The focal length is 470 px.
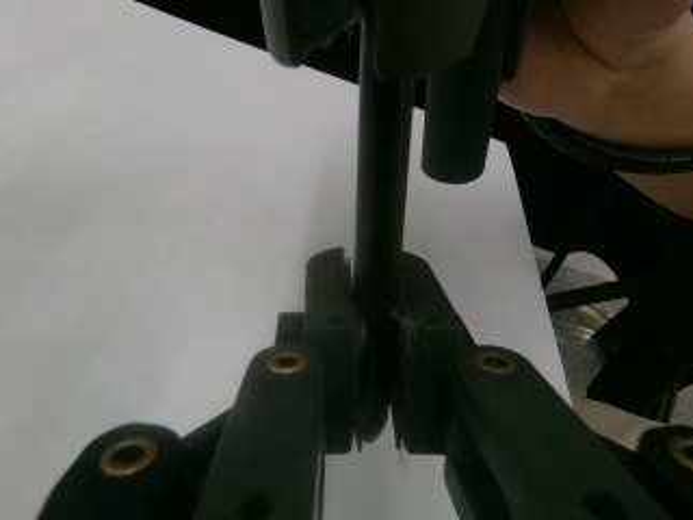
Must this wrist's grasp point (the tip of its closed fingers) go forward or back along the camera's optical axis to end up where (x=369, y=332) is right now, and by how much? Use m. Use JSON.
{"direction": "back", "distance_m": 0.028}

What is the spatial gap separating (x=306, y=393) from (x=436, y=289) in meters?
0.04

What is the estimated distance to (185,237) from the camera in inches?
8.83

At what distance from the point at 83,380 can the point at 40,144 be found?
146 mm

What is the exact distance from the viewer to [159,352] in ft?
0.58

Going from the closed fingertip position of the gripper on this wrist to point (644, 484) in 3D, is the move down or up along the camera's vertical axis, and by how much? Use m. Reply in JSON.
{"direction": "down", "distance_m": 0.020}

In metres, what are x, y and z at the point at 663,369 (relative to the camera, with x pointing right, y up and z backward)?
(0.301, -0.104, -0.463)

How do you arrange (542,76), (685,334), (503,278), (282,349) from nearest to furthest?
(282,349)
(542,76)
(503,278)
(685,334)

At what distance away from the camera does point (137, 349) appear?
173 mm

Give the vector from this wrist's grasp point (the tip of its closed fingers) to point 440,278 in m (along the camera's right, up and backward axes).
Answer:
(0.051, -0.003, -0.160)

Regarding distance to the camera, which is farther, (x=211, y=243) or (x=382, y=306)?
(x=211, y=243)

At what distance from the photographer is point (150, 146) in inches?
10.52

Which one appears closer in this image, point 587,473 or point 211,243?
point 587,473

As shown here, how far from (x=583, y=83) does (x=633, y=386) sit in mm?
408

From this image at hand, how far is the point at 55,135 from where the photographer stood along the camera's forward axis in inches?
9.63

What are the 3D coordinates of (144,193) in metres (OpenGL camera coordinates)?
(-0.105, 0.034, -0.236)

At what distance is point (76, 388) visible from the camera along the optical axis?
0.508 feet

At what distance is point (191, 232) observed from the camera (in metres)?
0.23

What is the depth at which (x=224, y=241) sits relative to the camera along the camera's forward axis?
0.23 meters

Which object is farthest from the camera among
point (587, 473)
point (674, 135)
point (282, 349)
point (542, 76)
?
point (674, 135)

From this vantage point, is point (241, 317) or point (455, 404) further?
point (241, 317)

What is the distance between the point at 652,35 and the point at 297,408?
17.7 centimetres

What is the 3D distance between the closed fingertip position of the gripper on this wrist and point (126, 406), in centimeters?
9.9

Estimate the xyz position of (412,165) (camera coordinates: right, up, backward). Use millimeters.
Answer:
(50, 72, -364)

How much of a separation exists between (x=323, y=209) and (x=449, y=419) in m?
0.22

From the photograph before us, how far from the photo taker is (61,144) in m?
0.24

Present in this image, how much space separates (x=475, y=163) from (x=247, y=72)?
0.28 metres
